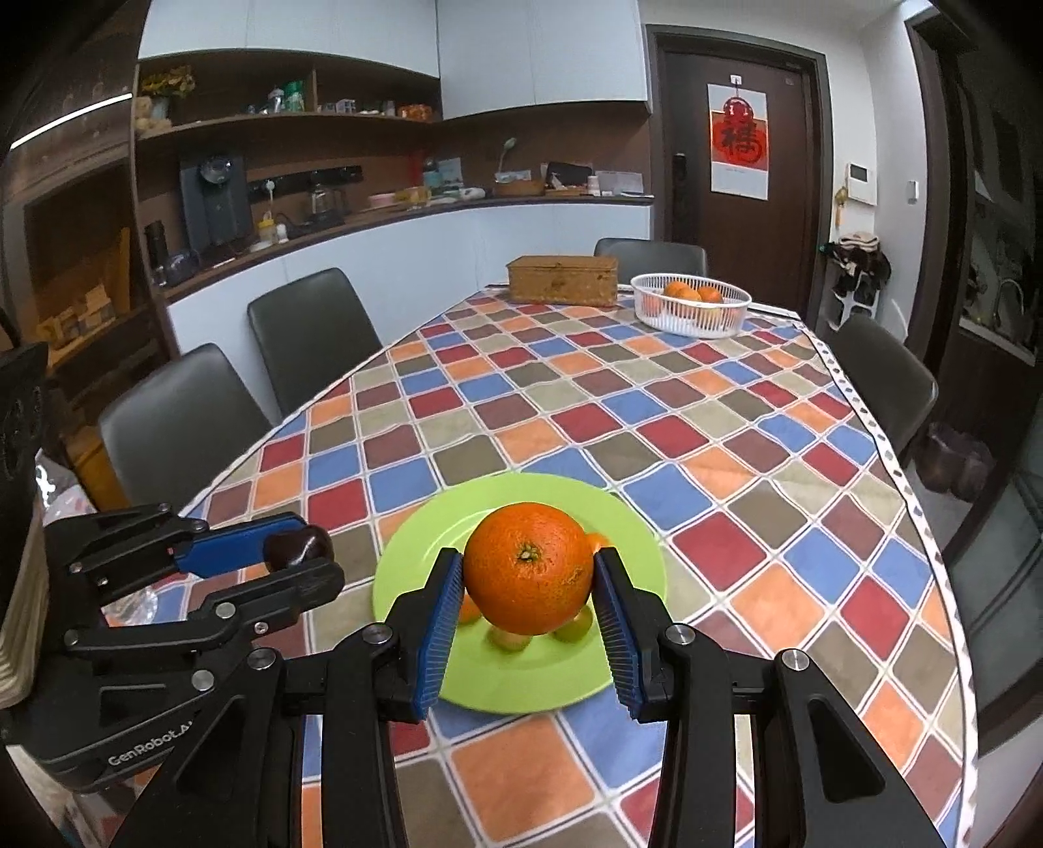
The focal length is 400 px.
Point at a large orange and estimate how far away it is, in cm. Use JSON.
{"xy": [530, 578], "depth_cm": 10.5}
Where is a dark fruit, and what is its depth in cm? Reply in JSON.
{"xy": [298, 546], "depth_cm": 12.9}
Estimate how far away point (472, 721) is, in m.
0.21
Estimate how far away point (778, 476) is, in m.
0.37
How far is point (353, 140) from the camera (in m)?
1.36
